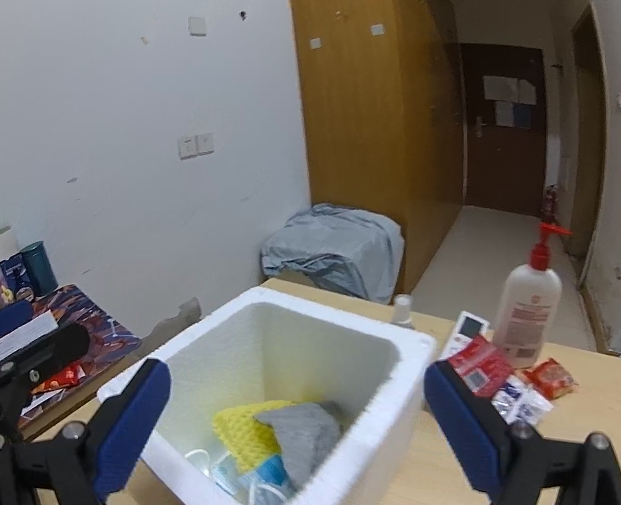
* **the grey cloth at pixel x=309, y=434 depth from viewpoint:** 0.212 metres
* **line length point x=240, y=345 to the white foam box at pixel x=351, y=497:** 0.175 metres
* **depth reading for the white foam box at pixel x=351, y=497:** 0.123 metres
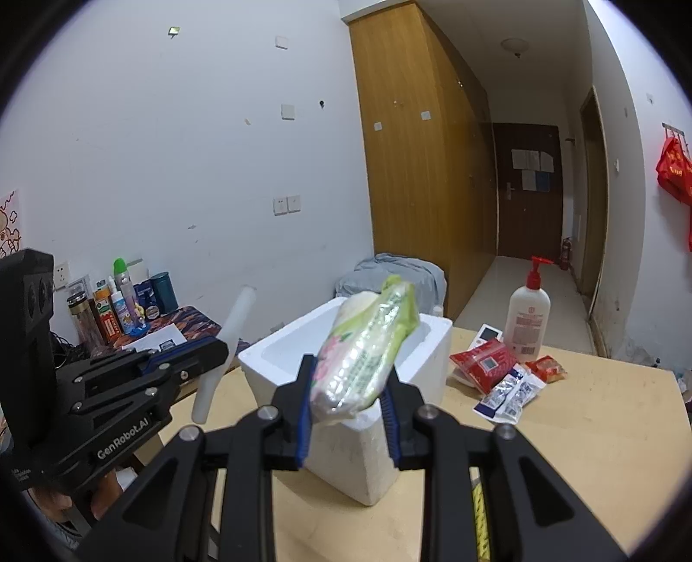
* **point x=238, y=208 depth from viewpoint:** 1.098 metres
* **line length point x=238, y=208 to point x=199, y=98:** 0.582 metres
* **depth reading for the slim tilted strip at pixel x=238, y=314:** 0.179 metres
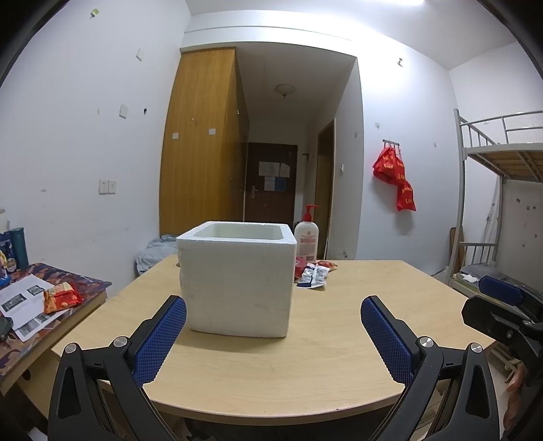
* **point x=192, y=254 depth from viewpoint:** 0.280 metres
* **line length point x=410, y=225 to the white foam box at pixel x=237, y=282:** 2.109 metres
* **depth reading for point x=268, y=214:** 4.386 metres
